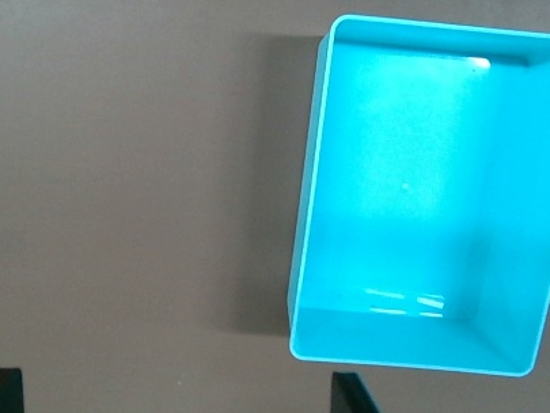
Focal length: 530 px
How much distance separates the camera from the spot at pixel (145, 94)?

around 53.8 centimetres

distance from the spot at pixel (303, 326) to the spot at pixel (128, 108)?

around 29.7 centimetres

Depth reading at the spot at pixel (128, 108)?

around 53.9 centimetres

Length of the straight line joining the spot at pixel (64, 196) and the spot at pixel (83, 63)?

around 14.5 centimetres

